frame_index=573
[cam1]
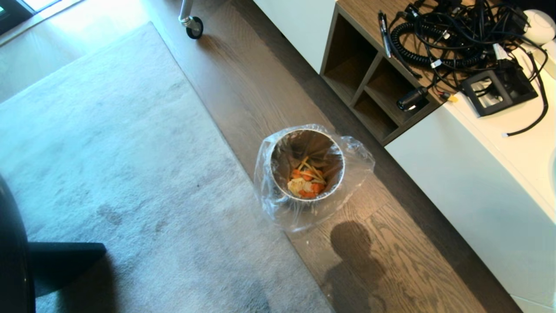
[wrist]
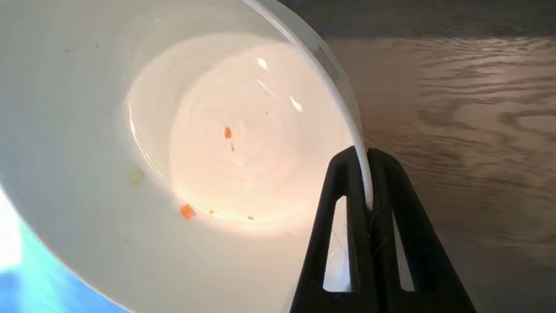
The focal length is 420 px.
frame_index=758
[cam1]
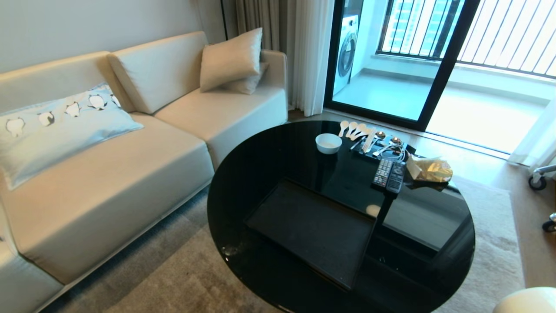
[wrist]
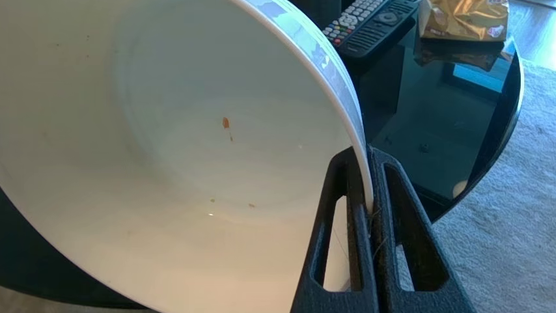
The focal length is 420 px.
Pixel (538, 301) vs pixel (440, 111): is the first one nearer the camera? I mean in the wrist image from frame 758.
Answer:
No.
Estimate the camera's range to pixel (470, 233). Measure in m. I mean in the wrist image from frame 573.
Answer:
~0.613 m.
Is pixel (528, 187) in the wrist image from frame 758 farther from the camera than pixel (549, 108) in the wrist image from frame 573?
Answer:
Yes.
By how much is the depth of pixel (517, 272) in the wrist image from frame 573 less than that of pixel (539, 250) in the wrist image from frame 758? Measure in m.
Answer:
0.287 m.
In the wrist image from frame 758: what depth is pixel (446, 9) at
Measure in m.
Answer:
~0.653 m.
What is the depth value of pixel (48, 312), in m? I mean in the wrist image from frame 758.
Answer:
~0.888 m.
